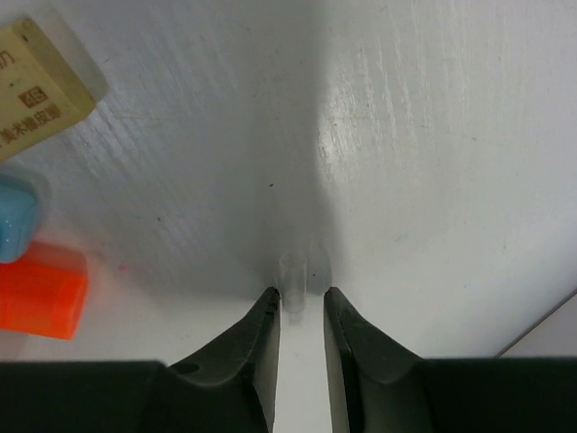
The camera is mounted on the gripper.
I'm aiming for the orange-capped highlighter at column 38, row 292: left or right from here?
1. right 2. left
2.

